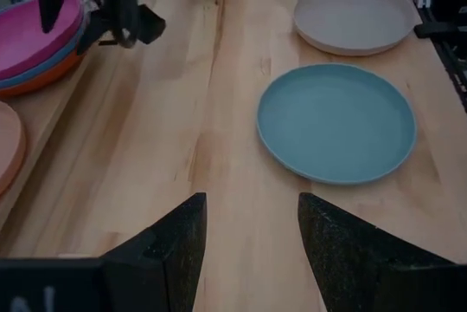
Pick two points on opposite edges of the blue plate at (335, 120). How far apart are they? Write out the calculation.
True size ≈ 19.2 cm
Edges: (258, 123), (415, 123)
Apparent size = 415 - 258 = 157 px
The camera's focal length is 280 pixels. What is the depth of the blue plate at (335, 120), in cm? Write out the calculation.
Distance = focal length × true size / apparent size = 280 × 19.2 / 157 = 34.2 cm
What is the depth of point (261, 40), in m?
0.476
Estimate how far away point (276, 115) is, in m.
0.376
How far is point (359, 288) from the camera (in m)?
0.066
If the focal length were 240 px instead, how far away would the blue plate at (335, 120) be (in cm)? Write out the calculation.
Distance = focal length × true size / apparent size = 240 × 19.2 / 157 = 29.4 cm
